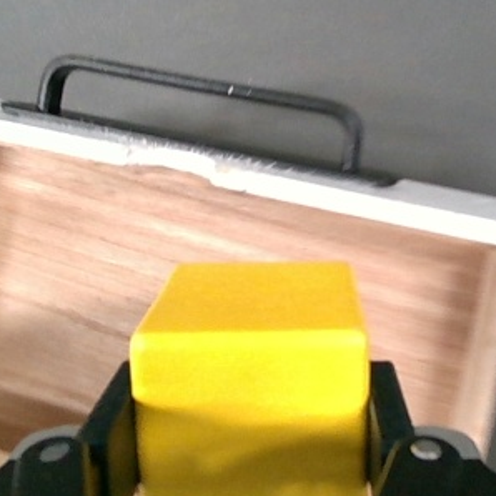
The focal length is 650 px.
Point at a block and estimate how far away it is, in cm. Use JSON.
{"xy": [250, 352], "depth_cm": 12.9}
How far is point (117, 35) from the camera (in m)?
0.457
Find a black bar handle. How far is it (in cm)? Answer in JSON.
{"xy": [57, 72], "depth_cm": 31.5}
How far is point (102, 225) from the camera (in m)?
0.352
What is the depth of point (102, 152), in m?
0.276
